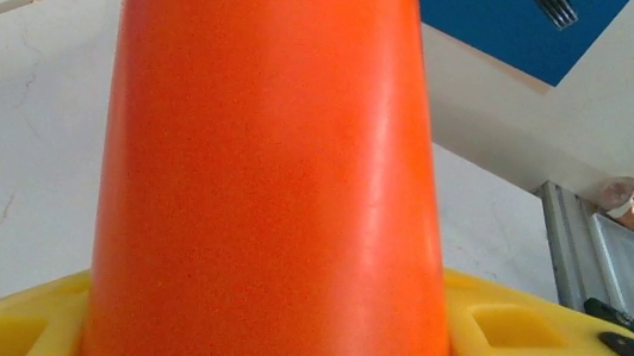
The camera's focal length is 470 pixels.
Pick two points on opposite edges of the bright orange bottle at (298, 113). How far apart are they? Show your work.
True size ≈ 4.8 cm
Opposite edges: (110, 113), (427, 113)
Size in pixels = 427 - 110 = 317 px
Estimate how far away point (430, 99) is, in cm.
68.8
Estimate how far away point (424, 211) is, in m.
0.07
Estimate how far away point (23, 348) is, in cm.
6.9
